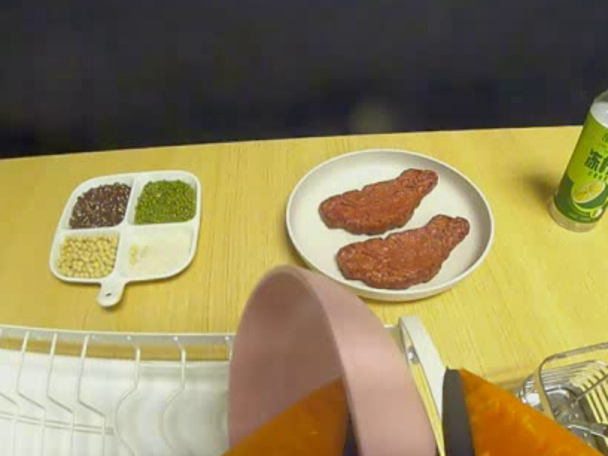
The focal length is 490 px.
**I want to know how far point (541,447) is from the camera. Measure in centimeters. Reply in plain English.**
In this image, the depth of point (541,447) is roughly 9.0 cm.

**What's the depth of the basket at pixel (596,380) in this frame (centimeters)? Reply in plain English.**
The basket at pixel (596,380) lies at roughly 28.1 cm from the camera.

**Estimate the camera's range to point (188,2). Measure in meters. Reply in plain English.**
Measured from the camera, point (188,2) is 0.487 m away.

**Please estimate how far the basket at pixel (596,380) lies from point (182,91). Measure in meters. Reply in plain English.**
The distance from the basket at pixel (596,380) to point (182,91) is 0.560 m.

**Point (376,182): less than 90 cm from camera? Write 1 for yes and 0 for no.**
1

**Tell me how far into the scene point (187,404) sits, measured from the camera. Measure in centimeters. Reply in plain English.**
Point (187,404) has a depth from the camera of 34.5 cm.

